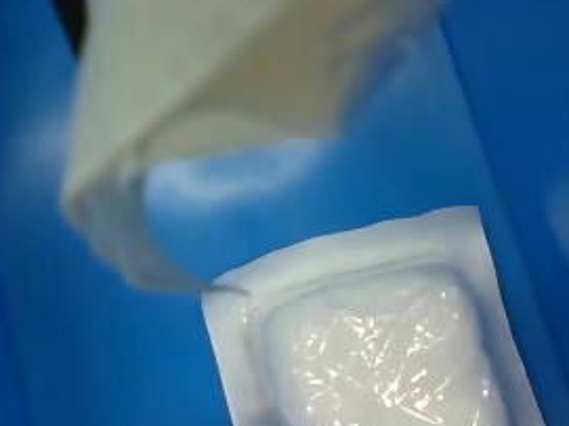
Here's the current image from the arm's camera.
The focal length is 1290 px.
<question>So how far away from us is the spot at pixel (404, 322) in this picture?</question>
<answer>~29.9 cm</answer>
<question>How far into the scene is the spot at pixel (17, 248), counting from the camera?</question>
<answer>~32.1 cm</answer>
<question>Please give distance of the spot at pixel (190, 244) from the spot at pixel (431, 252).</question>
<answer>~5.9 cm</answer>
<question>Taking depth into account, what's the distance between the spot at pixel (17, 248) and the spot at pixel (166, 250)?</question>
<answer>~3.7 cm</answer>
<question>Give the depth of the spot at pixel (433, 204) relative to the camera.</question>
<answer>~32.8 cm</answer>
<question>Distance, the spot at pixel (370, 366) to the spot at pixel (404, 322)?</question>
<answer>~1.3 cm</answer>
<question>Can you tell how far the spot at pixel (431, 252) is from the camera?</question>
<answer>~31.6 cm</answer>
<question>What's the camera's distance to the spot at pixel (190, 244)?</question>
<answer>~32.3 cm</answer>
